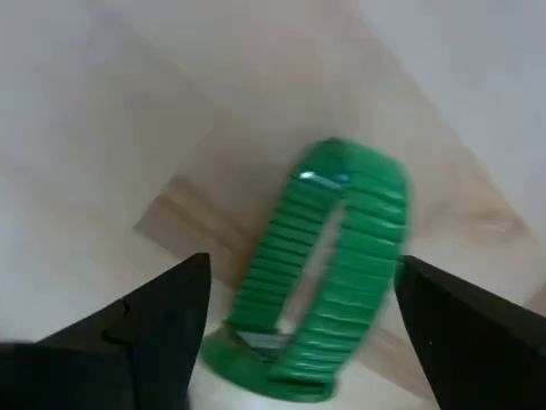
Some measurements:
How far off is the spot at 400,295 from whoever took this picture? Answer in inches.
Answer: 4.0
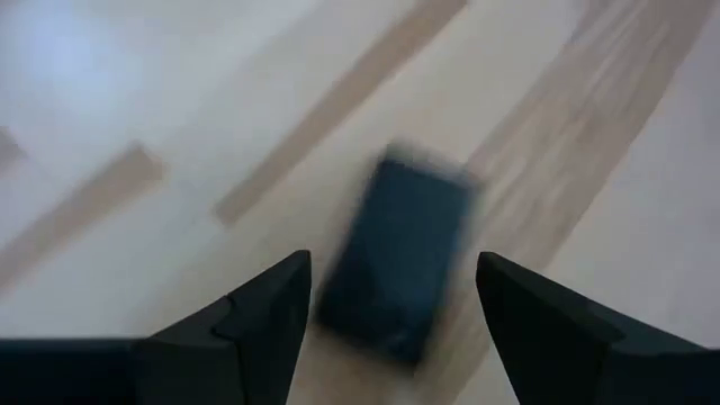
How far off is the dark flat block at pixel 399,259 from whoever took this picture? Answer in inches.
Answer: 4.3
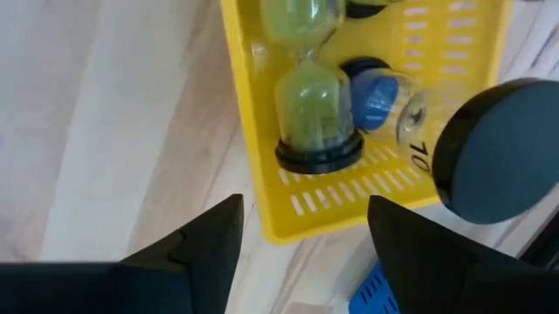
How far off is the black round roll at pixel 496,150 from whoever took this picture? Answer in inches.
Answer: 3.2
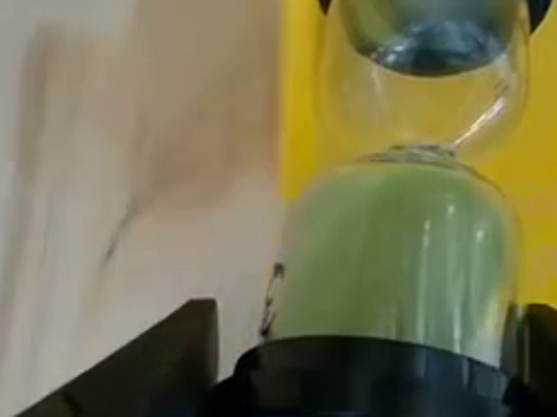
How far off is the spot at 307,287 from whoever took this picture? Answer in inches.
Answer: 3.7
